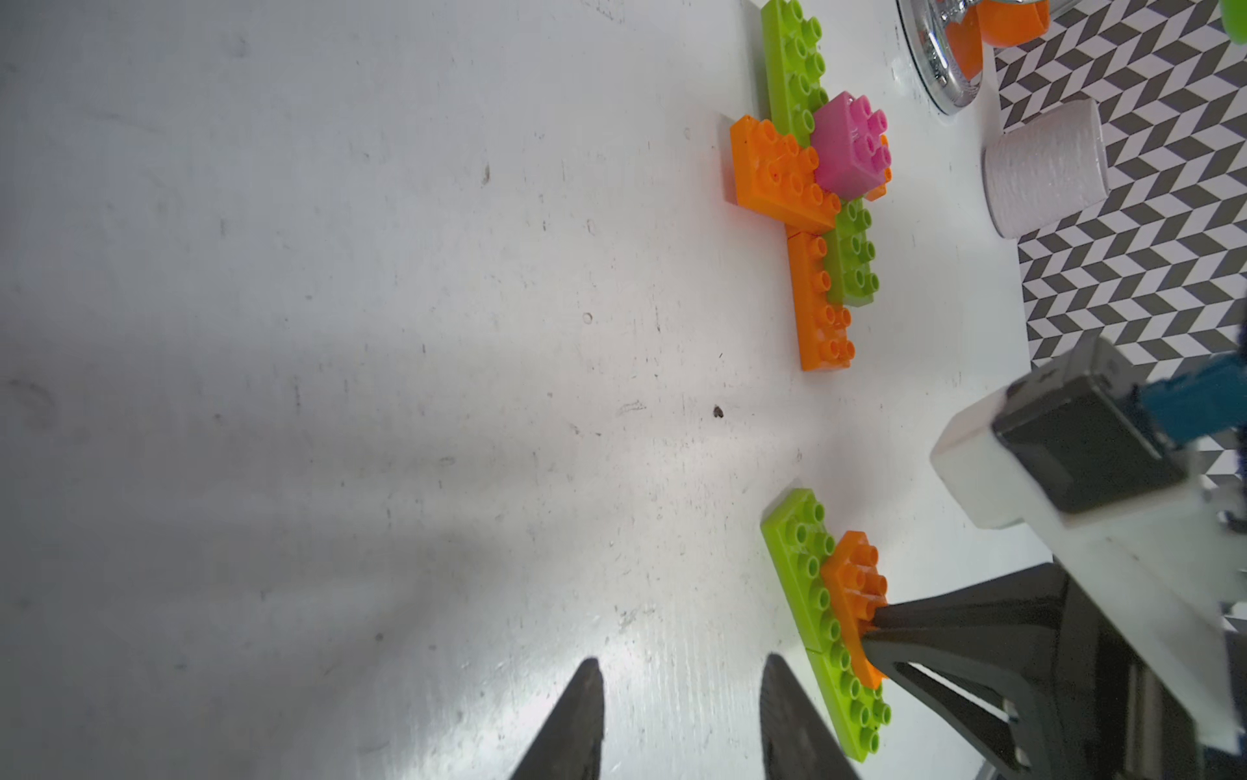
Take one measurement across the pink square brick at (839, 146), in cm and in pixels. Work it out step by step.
Physical size ≈ 3.4 cm
Opposite edges: (815, 150), (883, 141)
Size in the image = sqrt((883 - 815)^2 + (150 - 141)^2) = 69 px
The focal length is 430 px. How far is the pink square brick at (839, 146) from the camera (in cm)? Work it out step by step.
Depth = focal length * physical size / size in the image = 430 * 3.4 / 69 = 21.2 cm
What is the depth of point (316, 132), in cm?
10.2
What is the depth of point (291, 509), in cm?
9.4
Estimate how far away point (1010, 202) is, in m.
0.453
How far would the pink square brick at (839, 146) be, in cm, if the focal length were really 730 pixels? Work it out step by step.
Depth = focal length * physical size / size in the image = 730 * 3.4 / 69 = 36.0 cm
